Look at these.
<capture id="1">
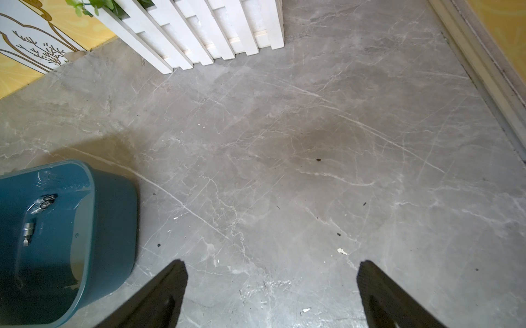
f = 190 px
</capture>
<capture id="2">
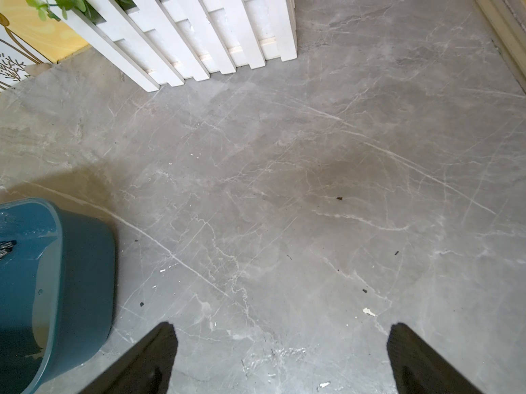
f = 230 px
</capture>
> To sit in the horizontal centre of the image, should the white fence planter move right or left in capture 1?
right
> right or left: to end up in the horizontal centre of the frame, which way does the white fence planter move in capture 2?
right
